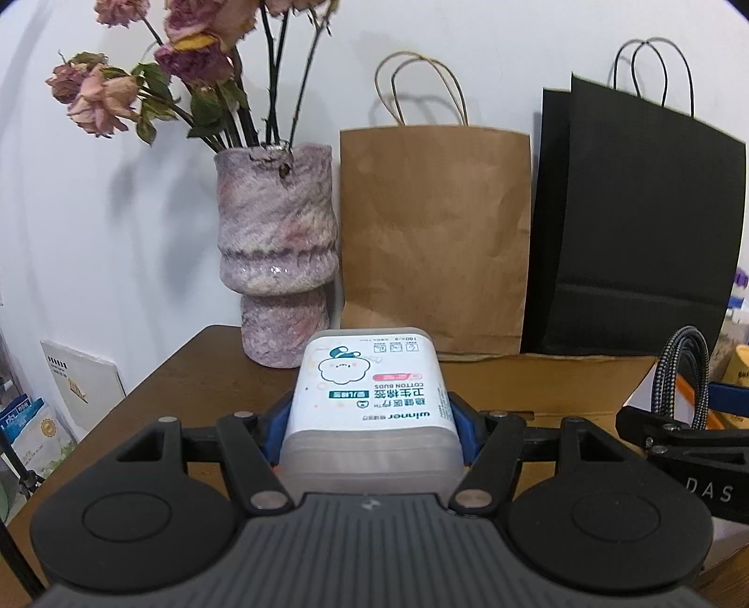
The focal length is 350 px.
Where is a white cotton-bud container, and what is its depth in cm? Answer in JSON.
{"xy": [370, 419], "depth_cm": 11.3}
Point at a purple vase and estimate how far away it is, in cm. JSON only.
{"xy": [276, 218], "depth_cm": 31.0}
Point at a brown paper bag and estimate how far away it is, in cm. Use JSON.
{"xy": [435, 203], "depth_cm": 33.9}
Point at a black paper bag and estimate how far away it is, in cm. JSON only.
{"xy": [638, 214], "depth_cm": 25.4}
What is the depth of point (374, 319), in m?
0.399
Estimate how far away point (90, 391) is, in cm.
69.4
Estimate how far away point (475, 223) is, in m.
0.334
